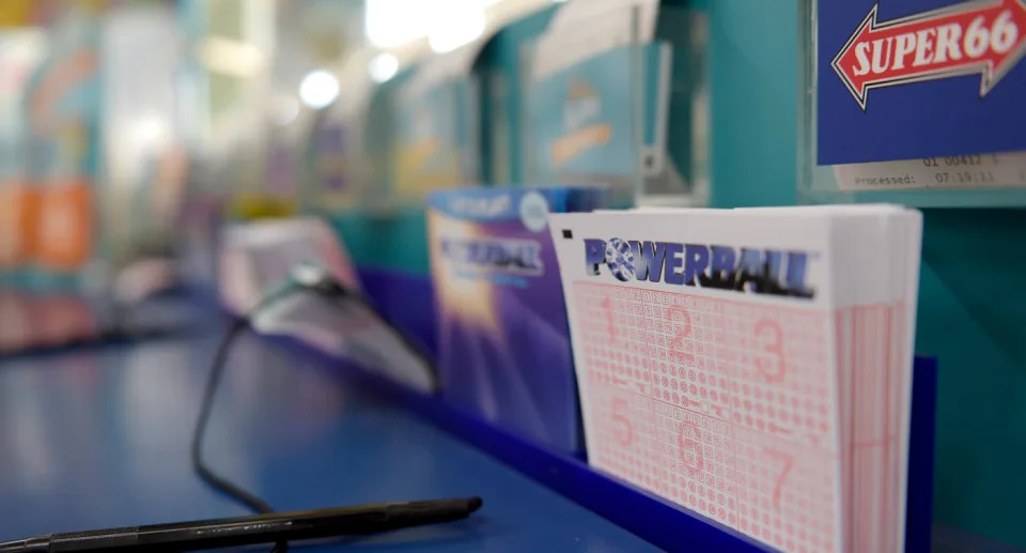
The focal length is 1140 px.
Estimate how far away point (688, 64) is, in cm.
41.4
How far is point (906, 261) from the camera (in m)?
0.276
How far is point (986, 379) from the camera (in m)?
0.317
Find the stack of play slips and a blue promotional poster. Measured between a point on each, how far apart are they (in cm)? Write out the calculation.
Stack of play slips: at (751, 363), depth ≈ 29.4 cm
Blue promotional poster: at (504, 307), depth ≈ 41.6 cm
Gap in the image plane ≈ 6.5 cm
Depth gap = 41.6 − 29.4 = 12.2 cm
Distance = √(gap in the image plane² + depth gap²) = √(6.5² + 12.2²) = 13.8 cm
